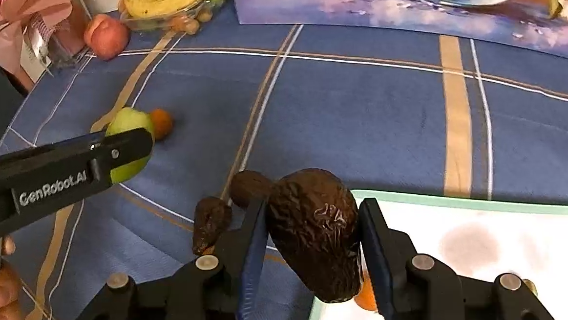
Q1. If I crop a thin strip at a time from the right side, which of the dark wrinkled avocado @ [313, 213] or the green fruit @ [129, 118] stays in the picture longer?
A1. the green fruit

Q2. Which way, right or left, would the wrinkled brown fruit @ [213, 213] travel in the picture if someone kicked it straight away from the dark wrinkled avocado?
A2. left

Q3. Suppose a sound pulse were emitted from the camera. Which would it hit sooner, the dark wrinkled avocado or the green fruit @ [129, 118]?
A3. the dark wrinkled avocado

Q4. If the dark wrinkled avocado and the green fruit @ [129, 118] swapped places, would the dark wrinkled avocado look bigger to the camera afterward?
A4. no

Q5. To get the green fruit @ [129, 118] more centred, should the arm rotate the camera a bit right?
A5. no

